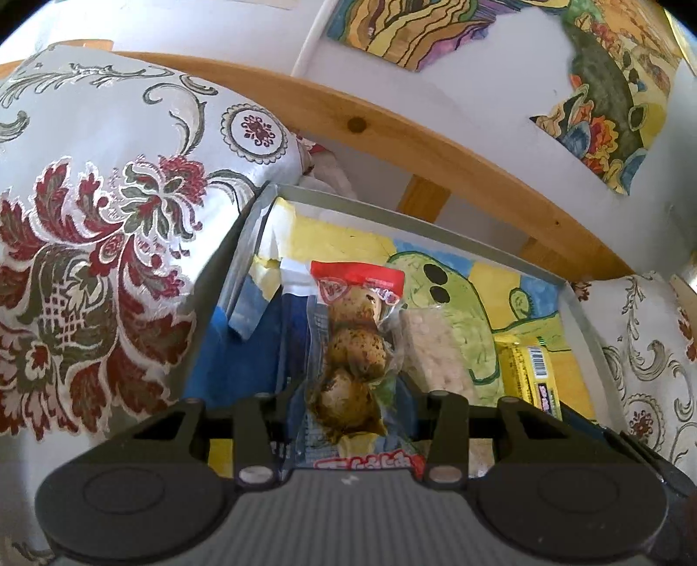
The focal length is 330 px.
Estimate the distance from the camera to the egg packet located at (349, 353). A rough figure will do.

Approx. 6 inches

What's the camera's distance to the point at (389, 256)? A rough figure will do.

Approx. 11 inches

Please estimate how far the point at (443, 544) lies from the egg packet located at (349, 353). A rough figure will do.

Approx. 5 inches

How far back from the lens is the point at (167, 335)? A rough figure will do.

Approx. 6 inches

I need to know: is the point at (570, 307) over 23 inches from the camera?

No

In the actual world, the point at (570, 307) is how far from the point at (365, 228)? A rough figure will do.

Approx. 10 inches

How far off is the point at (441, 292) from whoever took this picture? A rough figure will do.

Approx. 11 inches

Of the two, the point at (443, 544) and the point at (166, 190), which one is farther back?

The point at (166, 190)

